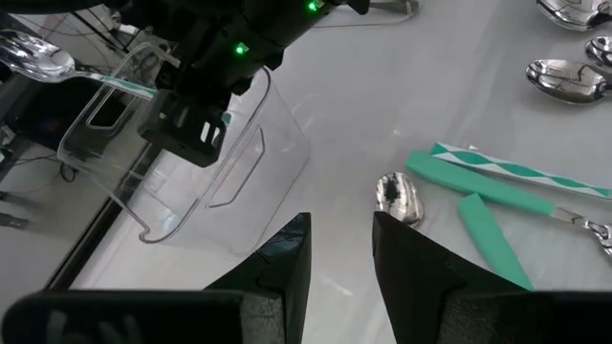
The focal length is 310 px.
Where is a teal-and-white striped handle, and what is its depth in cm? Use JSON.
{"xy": [462, 157], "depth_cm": 25.5}
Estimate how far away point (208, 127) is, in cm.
22.2
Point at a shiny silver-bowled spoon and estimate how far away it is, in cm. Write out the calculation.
Pixel: (398, 202)
Edges: (377, 184), (423, 208)
Size in pixels = sqrt((423 - 377)^2 + (208 - 184)^2) = 52 px
Real size: about 4.3 cm
Distance = focal length * real size / size in pixels = 310 * 4.3 / 52 = 25.6 cm
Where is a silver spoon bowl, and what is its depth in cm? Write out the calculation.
Pixel: (566, 79)
Edges: (563, 101), (569, 61)
Size in pixels = sqrt((569 - 563)^2 + (101 - 61)^2) = 40 px
Real size: about 3.2 cm
Distance = focal length * real size / size in pixels = 310 * 3.2 / 40 = 24.8 cm
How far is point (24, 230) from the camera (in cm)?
221.5
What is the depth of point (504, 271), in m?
0.208
